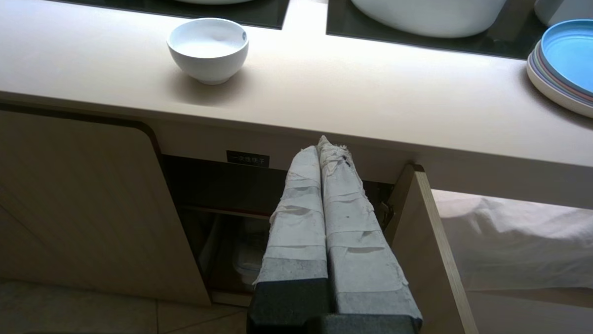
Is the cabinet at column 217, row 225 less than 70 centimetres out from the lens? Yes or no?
No.
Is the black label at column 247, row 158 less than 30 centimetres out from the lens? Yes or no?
No.
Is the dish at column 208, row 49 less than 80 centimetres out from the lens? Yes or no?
Yes.
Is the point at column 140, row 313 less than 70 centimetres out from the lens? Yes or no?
No.
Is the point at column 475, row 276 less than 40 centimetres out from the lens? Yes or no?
No.
